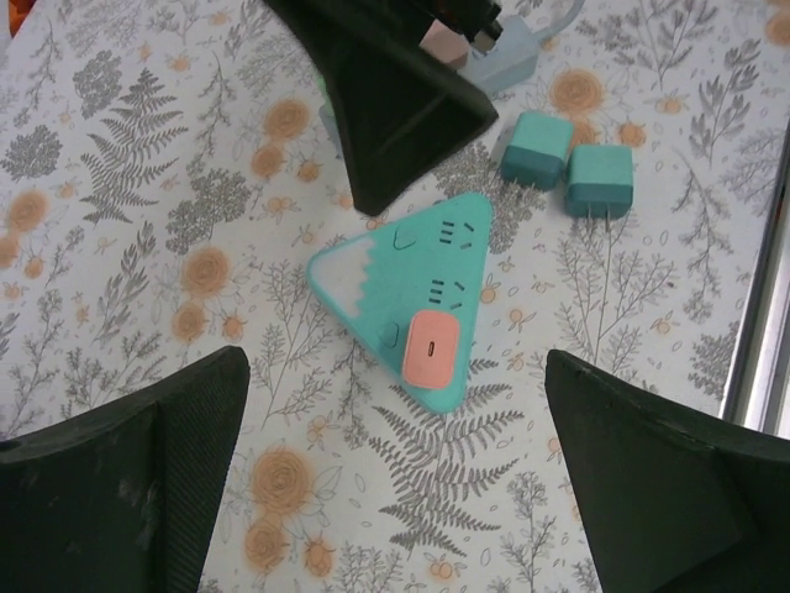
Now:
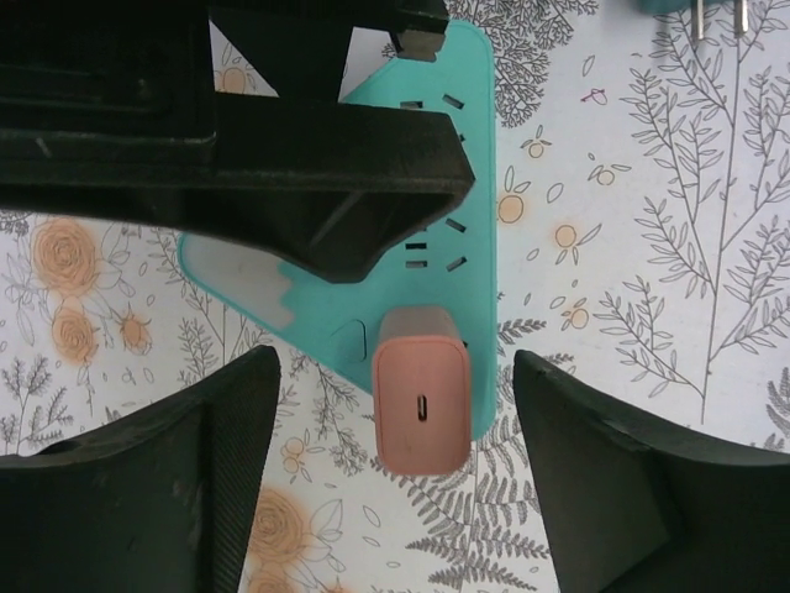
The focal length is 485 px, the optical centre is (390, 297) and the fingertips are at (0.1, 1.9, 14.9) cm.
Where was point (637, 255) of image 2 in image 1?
[554, 333]
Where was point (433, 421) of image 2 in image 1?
[436, 359]
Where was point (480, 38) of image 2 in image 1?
[486, 203]
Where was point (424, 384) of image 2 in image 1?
[435, 336]
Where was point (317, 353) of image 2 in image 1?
[367, 340]
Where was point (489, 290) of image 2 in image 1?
[468, 338]
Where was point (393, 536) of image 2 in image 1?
[371, 501]
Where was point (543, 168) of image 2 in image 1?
[508, 277]
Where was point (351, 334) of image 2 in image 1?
[389, 330]
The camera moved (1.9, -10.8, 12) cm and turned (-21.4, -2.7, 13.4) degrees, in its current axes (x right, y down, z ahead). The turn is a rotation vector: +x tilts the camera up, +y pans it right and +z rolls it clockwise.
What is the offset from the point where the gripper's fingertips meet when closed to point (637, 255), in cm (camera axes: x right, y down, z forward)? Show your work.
In image 1: (554, 333)
Lens distortion: small
Corrected for the turn = (554, 333) rotated by (21.4, 2.7, -13.4) degrees = (573, 102)
Disparity in y = 102 - 255 = -153 px
Pixels from centre = 102 - 297 = -195 px
Depth = (focal length * move down - pixels from centre * move ahead) / disparity = (485 * (-10.8) - (-195) * 12) / (-153) = (-5238 - (-2340)) / (-153) = -2898 / (-153) = 18.9 cm
Right of the camera = (x - centre x) * depth / focal length = (637 - 390) * 18.9 / 485 = 9.6 cm
Down from the camera = (y - centre y) * depth / focal length = (255 - 297) * 18.9 / 485 = -1.6 cm
From the fingertips = (right, down, depth) - fingertips = (9.6, -1.6, 18.9) - (0.1, 1.9, 14.9) = (9.5, -3.5, 4.0) cm
Between the fingers? no
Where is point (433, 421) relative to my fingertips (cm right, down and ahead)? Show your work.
In image 1: (436, 359)
Lens distortion: small
Corrected for the turn = (436, 359) rotated by (21.4, 2.7, -13.4) degrees = (453, 161)
Disparity in y = 161 - 421 = -260 px
Pixels from centre = 161 - 297 = -136 px
Depth = (focal length * move down - pixels from centre * move ahead) / disparity = (485 * (-10.8) - (-136) * 12) / (-260) = (-5238 - (-1632)) / (-260) = -3606 / (-260) = 13.9 cm
Right of the camera = (x - centre x) * depth / focal length = (433 - 390) * 13.9 / 485 = 1.2 cm
Down from the camera = (y - centre y) * depth / focal length = (421 - 297) * 13.9 / 485 = 3.6 cm
From the fingertips = (right, down, depth) - fingertips = (1.2, 3.6, 13.9) - (0.1, 1.9, 14.9) = (1.1, 1.7, -1.0) cm
Between the fingers? yes
